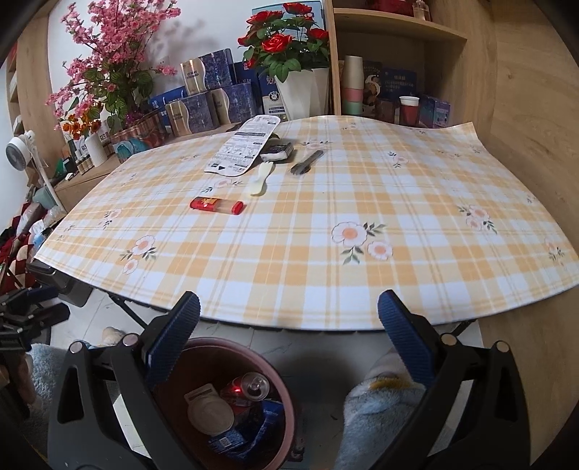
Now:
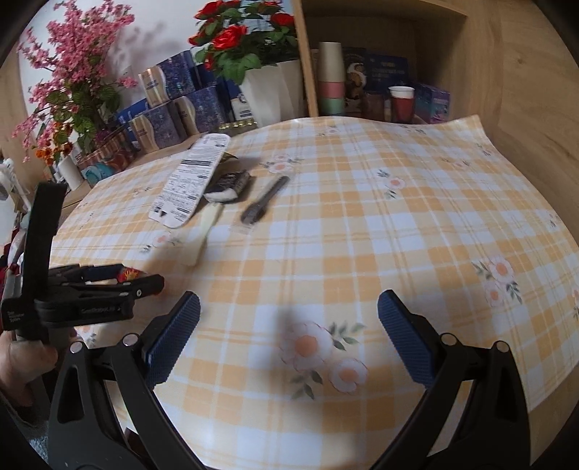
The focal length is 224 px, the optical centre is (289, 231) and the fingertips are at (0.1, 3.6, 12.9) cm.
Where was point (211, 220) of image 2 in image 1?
[268, 171]
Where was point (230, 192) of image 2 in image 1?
[283, 153]
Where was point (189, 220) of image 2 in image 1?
[247, 172]
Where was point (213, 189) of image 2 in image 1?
[268, 152]
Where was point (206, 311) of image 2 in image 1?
[273, 218]
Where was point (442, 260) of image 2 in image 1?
[433, 200]
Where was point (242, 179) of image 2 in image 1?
[289, 148]
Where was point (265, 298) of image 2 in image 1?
[317, 210]
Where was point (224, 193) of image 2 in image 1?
[278, 154]
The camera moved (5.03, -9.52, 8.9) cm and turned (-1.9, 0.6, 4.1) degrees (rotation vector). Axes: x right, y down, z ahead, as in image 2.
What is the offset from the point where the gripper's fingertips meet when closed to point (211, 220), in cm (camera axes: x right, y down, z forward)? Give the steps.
Same point in image 1: (268, 171)
Lens distortion: small
With the camera's turn undone = (268, 171) rotated by (1.9, -0.6, -4.1) degrees = (261, 165)
Shift in y = 165 - 220 = -55 px
Pixels from centre = 165 - 231 = -66 px
Depth = (focal length × move down - pixels from centre × move ahead) / shift = (224 × (-9.52) - (-66) × 8.9) / (-55) = (-2132.48 - (-587.4)) / (-55) = -1545.08 / (-55) = 28.1 cm
Right of the camera ≈ -10.2 cm
Down from the camera ≈ -1.4 cm
From the fingertips = (right, down, depth) - fingertips = (-10.2, -1.4, 28.1) - (0.1, 3.6, 12.9) = (-10.3, -5.0, 15.2) cm
Is that point where the fingertips would close? no
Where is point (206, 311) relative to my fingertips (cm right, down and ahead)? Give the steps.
Same point in image 1: (273, 218)
Lens distortion: too large to triangulate
Depth ≈ 18.1 cm
Right of the camera ≈ -7.5 cm
Down from the camera ≈ 7.2 cm
From the fingertips = (right, down, depth) - fingertips = (-7.5, 7.2, 18.1) - (0.1, 3.6, 12.9) = (-7.6, 3.6, 5.2) cm
Is that point where the fingertips would close? no
